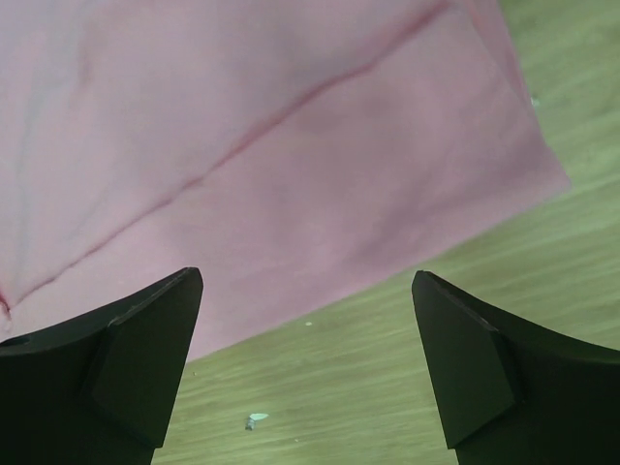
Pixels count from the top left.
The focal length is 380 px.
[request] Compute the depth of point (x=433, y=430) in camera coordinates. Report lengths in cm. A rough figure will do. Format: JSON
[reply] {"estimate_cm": 27}
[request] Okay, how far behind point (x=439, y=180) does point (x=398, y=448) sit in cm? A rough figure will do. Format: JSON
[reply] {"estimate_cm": 7}
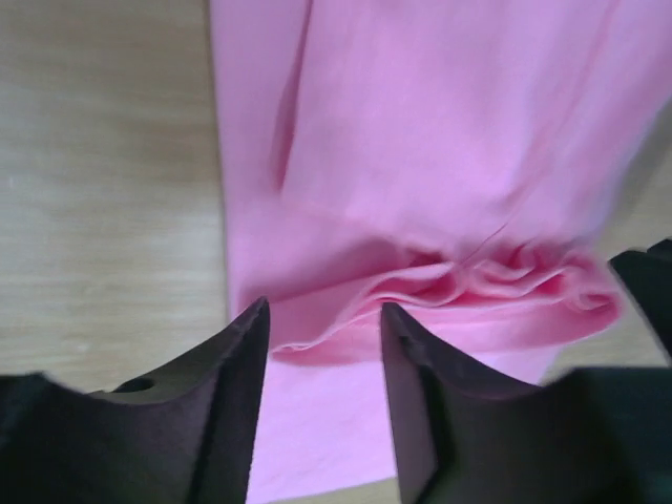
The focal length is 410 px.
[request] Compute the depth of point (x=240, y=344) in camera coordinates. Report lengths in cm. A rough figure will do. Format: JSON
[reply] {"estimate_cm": 10}
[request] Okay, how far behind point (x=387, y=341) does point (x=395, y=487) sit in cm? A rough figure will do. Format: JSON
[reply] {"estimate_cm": 23}
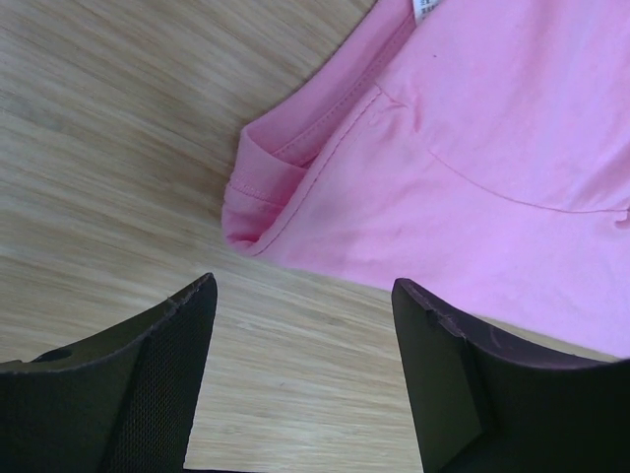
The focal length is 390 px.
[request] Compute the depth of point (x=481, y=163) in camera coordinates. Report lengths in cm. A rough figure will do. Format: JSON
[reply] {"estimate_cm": 20}
